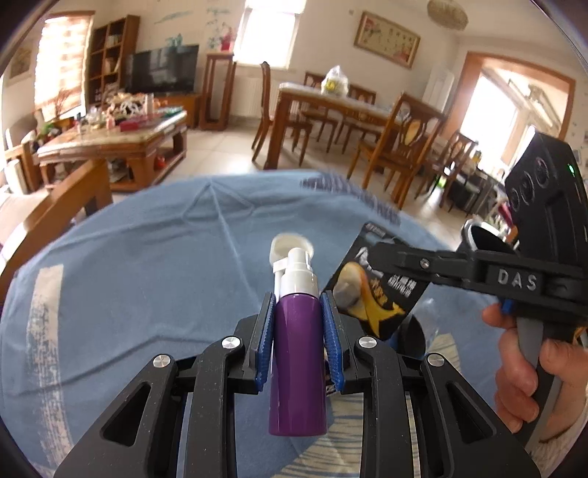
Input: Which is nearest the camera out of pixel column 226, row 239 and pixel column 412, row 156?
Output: Pixel column 226, row 239.
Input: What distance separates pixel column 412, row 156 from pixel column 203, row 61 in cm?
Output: 272.3 centimetres.
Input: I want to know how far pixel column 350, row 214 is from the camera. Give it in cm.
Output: 26.7 centimetres.
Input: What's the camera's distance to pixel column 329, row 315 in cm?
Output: 10.2 centimetres.
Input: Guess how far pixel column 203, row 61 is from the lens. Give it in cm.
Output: 201.2 centimetres.
